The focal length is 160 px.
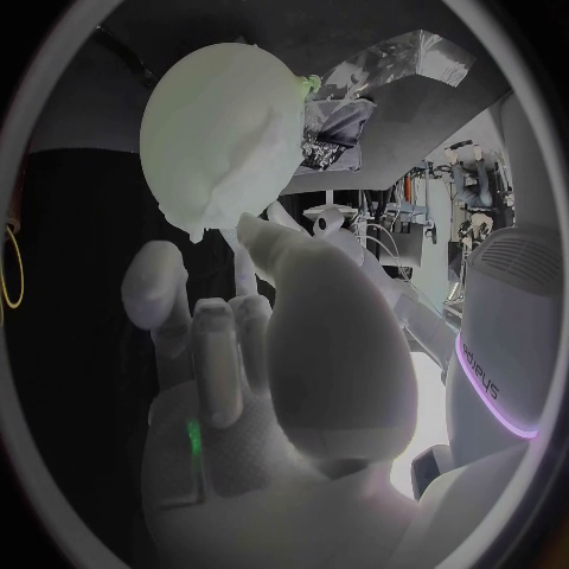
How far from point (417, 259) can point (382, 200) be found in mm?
875

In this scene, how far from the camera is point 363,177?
0.46 m

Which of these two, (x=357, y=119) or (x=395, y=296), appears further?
(x=395, y=296)

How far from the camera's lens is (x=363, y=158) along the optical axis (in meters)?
0.34

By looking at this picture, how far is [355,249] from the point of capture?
30.9 centimetres

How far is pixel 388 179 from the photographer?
1.460 ft

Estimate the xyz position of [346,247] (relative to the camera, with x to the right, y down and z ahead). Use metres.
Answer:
(0.134, -0.059, 0.302)

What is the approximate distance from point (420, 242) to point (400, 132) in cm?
137.2

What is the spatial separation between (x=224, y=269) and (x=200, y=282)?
21.5 centimetres

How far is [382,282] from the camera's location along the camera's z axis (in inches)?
13.97

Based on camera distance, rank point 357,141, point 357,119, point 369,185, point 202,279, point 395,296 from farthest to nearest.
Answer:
point 202,279
point 369,185
point 395,296
point 357,141
point 357,119

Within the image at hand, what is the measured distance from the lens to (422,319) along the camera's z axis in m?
0.38

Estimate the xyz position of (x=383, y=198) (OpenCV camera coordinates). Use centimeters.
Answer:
(51.5, -34.0, 65.4)

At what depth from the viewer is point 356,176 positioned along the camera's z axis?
0.46 meters

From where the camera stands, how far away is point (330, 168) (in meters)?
0.41

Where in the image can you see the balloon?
[219, 125]

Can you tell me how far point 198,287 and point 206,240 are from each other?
217 mm
